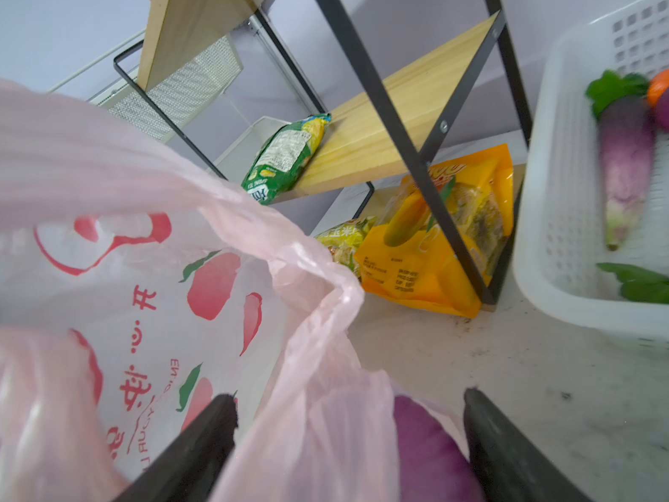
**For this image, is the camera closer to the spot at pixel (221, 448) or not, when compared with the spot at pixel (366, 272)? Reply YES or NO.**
YES

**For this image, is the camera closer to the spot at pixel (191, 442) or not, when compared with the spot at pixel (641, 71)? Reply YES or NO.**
YES

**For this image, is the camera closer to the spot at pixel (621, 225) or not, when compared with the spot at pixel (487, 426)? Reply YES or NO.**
NO

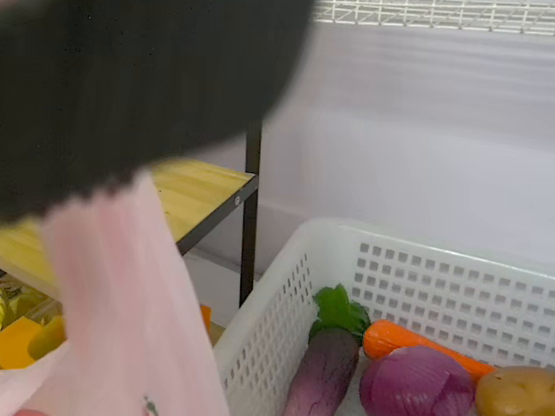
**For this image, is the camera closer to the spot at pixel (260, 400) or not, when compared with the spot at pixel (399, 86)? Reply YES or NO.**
YES

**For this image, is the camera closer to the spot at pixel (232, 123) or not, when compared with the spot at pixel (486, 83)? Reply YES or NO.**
YES

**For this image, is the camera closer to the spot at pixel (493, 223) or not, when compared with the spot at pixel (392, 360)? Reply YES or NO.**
NO

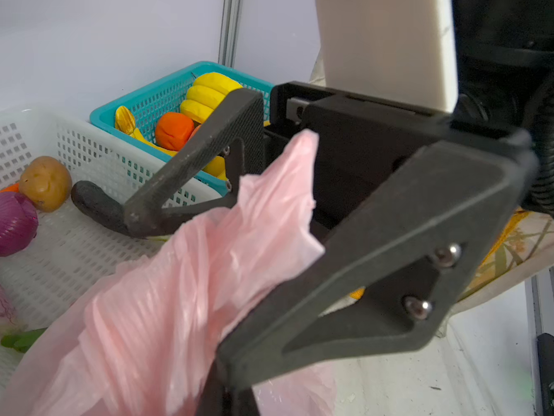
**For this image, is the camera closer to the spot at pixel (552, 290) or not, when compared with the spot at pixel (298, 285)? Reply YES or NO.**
NO

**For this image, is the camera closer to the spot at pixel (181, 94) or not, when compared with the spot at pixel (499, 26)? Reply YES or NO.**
NO

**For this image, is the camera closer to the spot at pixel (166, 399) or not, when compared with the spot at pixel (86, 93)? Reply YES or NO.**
YES

